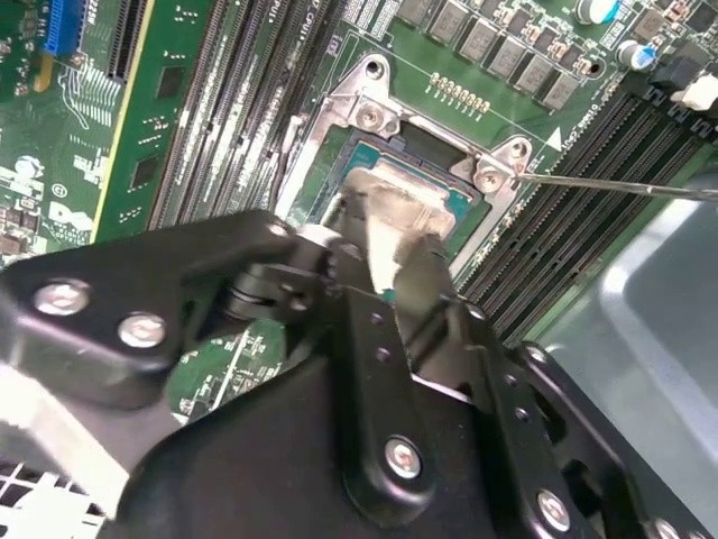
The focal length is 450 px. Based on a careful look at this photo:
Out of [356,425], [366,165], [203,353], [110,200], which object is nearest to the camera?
[356,425]

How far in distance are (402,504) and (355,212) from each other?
95 mm

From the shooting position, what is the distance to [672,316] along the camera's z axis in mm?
151

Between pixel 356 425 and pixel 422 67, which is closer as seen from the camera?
pixel 356 425

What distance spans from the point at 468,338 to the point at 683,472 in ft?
0.261

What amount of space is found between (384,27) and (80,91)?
0.098 m

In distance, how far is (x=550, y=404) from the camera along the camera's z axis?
10.4 cm

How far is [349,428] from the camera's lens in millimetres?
66

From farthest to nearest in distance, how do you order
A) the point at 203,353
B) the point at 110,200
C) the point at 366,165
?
1. the point at 203,353
2. the point at 366,165
3. the point at 110,200

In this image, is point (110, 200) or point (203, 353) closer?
point (110, 200)

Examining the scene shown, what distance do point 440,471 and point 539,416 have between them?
1.10 inches

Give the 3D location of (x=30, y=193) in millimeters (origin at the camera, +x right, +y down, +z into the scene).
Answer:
(-118, -27, 160)

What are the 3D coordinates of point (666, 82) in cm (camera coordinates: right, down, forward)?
(8.8, -5.3, 12.5)

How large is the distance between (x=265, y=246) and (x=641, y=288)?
0.471 feet

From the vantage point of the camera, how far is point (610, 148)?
15.0 cm

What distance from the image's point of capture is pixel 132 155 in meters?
0.126

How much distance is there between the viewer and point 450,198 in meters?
0.155

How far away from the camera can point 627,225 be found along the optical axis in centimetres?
16.5

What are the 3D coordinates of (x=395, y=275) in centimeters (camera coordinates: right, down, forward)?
(1.3, 0.3, 15.5)

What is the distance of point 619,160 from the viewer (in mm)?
151

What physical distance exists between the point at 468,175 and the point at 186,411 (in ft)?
0.584

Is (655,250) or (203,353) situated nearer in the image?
(655,250)

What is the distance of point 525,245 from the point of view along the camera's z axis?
17.2cm
